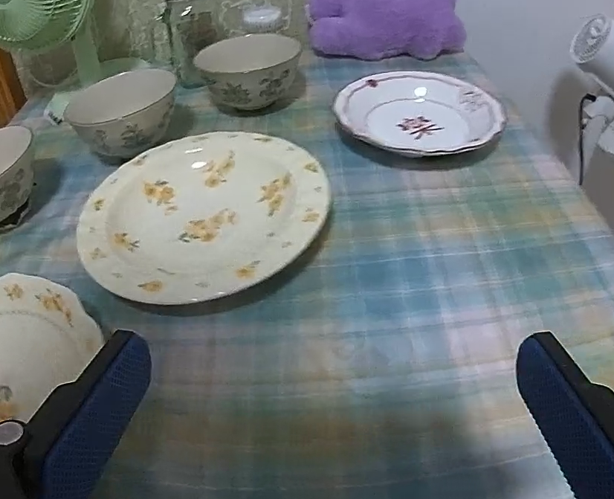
Could you estimate how far the point at (566,217) is from the camera?
[a] 7 in
[b] 14 in
[c] 2 in
[d] 4 in
-> [b] 14 in
is the point at (509,27) behind the point at (65,400) depth-wise
[a] Yes
[b] No
-> [a] Yes
Check whether the point at (76,442) lies at a greater depth than the point at (264,248).
[a] No
[b] Yes
-> [a] No
am i right that the point at (262,433) is further from camera than the point at (548,19)
[a] Yes
[b] No
-> [b] No
How much is the distance from the point at (548,19) to the point at (262,433)?
[a] 64 in
[b] 130 in
[c] 31 in
-> [c] 31 in
What is the Euclidean distance between the point at (76,442) and the point at (566,217)?
[a] 16 in
[b] 9 in
-> [a] 16 in
In the actual world, the point at (509,27) is how far from the point at (65,400)?
[a] 32 in
[b] 67 in
[c] 15 in
-> [a] 32 in
